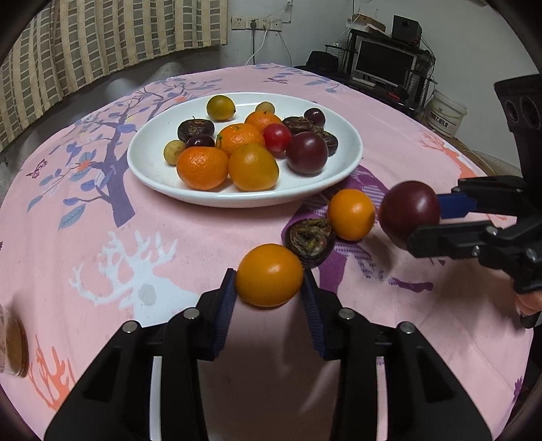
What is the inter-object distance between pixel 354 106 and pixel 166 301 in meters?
0.437

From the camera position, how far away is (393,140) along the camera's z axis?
0.271 meters

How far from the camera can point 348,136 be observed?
0.216 meters

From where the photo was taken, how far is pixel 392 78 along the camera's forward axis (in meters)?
0.953

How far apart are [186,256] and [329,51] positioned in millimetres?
1611

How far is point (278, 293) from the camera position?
0.102 meters

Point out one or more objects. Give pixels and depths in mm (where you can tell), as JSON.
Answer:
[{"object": "dark red plum", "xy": [408, 208], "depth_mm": 91}, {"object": "pink printed tablecloth", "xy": [102, 237], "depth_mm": 140}, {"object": "TV stand", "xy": [413, 91], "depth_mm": 884}, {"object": "white plate", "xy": [342, 169]}, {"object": "water chestnut", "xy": [310, 237]}, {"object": "orange fruit", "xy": [269, 275], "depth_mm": 102}]

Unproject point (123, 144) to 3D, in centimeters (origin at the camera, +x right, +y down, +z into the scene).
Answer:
(-21.4, -11.7, 23.7)

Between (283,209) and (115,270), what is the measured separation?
14.2 cm

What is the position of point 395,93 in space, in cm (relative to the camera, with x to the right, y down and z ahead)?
(67.8, -69.0, 79.7)

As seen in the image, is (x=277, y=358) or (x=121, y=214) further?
(x=121, y=214)

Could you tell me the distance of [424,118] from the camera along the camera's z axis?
994mm

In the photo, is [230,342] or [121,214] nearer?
[230,342]

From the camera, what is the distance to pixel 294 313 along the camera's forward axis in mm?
118

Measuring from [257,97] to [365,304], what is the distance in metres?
0.313

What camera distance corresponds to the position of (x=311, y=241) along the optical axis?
12.9 centimetres

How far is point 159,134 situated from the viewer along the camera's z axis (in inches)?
8.64

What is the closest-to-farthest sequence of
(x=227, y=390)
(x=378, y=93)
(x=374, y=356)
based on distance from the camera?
(x=374, y=356), (x=227, y=390), (x=378, y=93)
